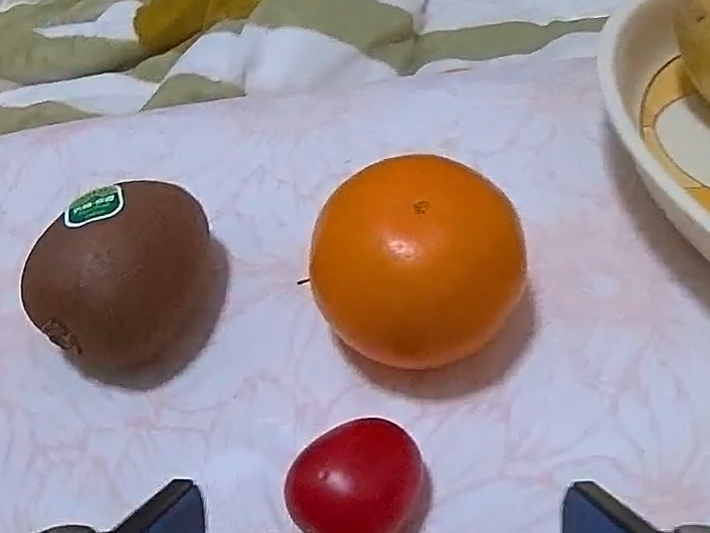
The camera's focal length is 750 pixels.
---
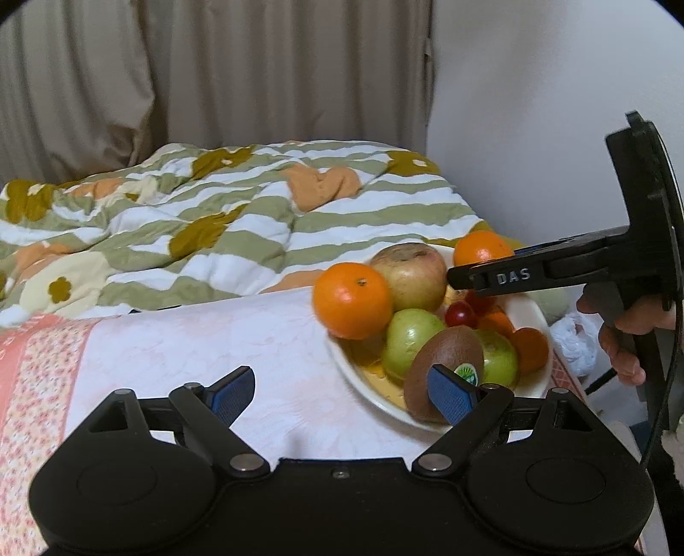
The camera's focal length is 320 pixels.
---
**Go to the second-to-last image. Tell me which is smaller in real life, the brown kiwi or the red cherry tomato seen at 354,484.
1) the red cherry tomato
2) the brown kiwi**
1)

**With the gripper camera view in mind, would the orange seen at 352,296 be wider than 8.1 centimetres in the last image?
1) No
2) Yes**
1)

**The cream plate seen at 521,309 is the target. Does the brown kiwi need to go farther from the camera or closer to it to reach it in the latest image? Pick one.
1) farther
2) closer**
1)

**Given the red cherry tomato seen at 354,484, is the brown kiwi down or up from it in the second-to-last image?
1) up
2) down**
1)

